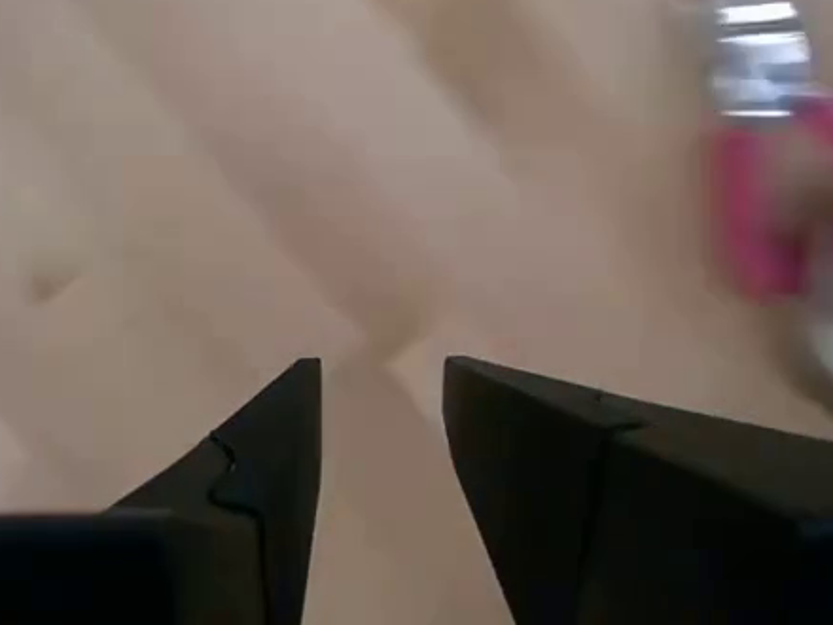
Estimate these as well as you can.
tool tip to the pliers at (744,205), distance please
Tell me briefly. From the fingertips, the distance to the pliers at (744,205) comes to 24.6 cm.
